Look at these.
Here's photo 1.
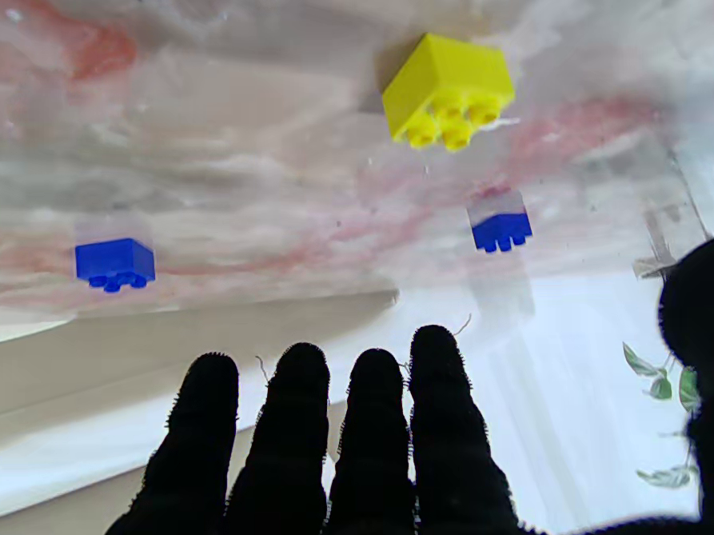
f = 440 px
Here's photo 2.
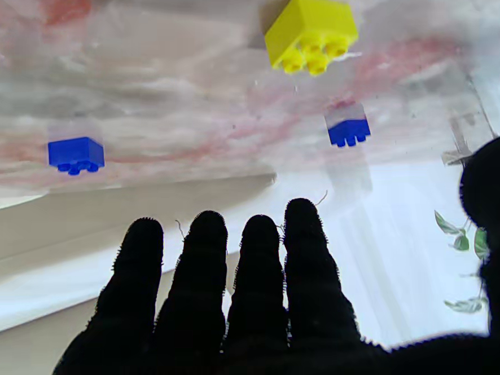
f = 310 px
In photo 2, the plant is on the right.
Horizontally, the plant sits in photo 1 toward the right.
